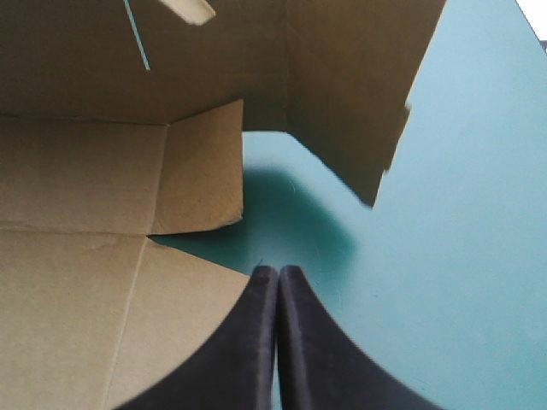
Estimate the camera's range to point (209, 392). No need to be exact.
0.06 m
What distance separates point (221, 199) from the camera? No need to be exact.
0.31 m
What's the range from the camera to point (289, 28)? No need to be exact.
0.25 m
